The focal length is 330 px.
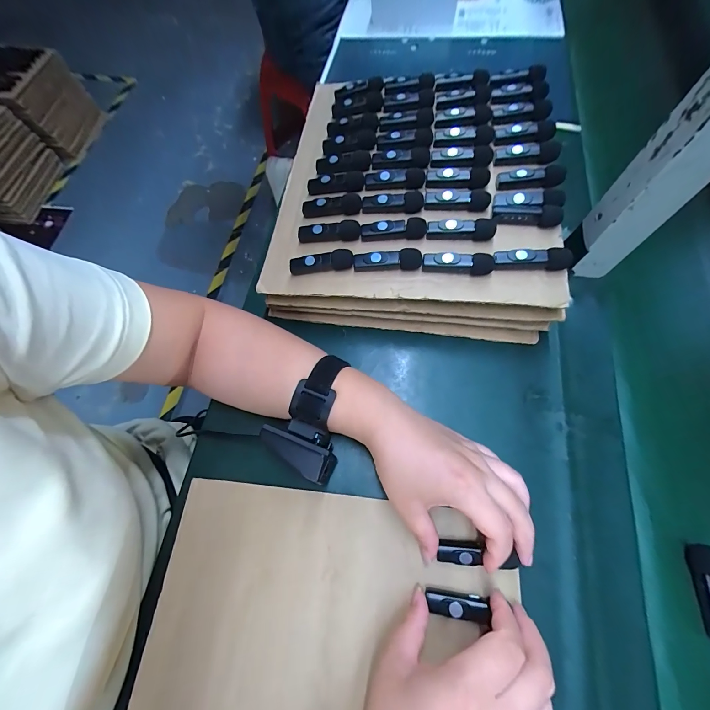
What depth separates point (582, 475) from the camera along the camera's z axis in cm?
29.4

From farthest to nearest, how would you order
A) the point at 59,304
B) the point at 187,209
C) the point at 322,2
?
the point at 187,209
the point at 322,2
the point at 59,304

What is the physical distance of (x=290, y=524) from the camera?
0.964 feet

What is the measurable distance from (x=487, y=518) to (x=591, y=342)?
0.231 meters

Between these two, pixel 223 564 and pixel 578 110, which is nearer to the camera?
pixel 223 564

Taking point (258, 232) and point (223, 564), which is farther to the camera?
point (258, 232)

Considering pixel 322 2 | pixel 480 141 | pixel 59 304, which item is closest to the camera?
pixel 59 304

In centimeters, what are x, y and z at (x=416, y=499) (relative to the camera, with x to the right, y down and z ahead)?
(4.6, 10.9, 24.7)

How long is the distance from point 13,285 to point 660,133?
1.453 ft

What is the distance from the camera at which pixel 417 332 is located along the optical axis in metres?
0.360

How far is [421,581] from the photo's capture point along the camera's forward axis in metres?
0.275

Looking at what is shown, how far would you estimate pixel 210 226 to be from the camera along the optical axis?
141.5cm

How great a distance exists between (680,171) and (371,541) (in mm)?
380

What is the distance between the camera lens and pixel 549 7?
0.547m

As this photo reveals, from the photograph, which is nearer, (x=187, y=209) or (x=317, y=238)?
(x=317, y=238)

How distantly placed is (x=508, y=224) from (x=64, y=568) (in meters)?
0.428

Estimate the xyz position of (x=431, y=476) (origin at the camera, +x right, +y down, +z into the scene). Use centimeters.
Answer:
(5.6, 8.9, 24.2)

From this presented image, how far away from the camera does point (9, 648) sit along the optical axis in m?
0.173

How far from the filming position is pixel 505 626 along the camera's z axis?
21.4 centimetres

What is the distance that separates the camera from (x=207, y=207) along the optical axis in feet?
4.659

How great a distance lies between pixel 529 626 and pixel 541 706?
40mm

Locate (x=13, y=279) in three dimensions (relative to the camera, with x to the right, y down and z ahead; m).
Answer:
(-0.186, -0.041, 0.177)

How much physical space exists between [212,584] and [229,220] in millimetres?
1401
